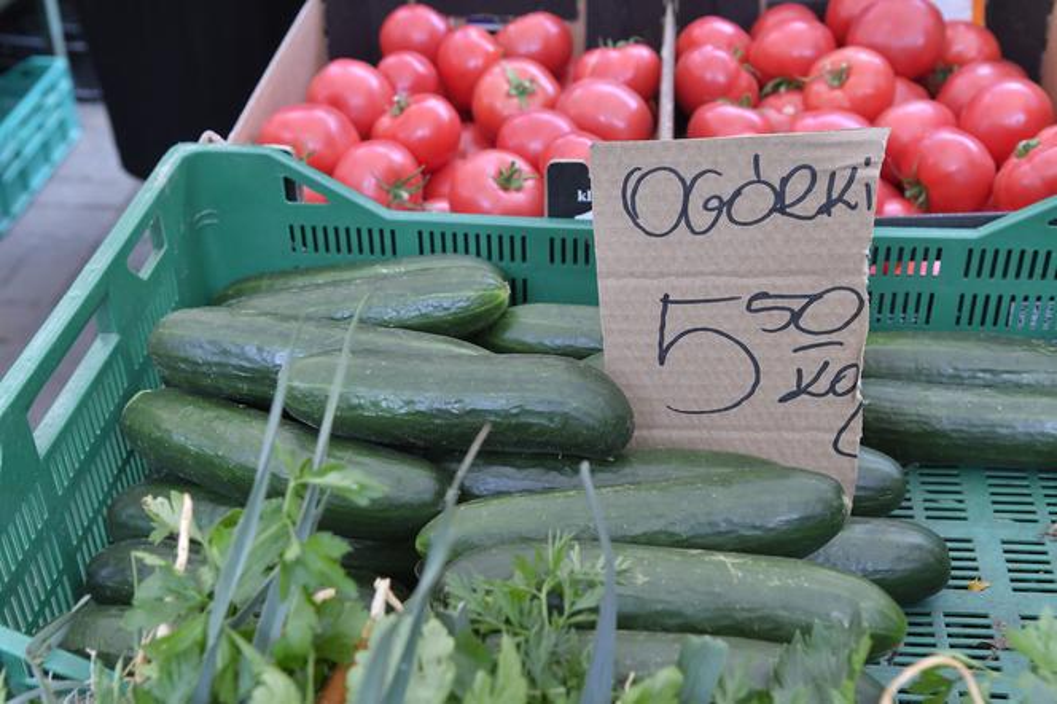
In reality, the cardboard price sign is 0.132m wide.
Of the red tomato @ 311,134 and the dark green cucumber @ 721,591, the camera is closer to the dark green cucumber.
From the viewpoint of this photo, the cardboard price sign is 0.830m away.
